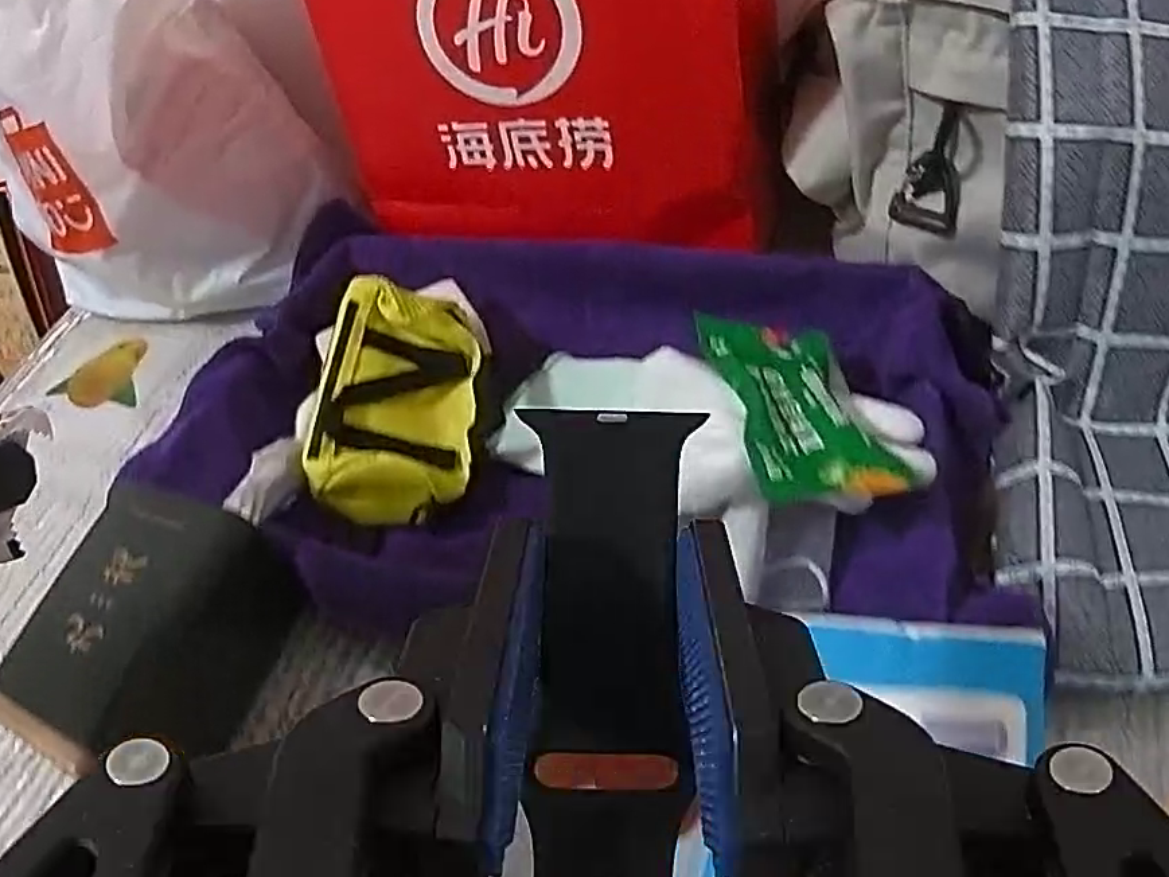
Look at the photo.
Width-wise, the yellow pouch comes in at 7.2 centimeters.
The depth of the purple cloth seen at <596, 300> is 43.0 centimeters.
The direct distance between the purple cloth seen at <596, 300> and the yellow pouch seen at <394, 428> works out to 13.3 centimeters.
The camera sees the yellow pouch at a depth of 34.5 centimeters.
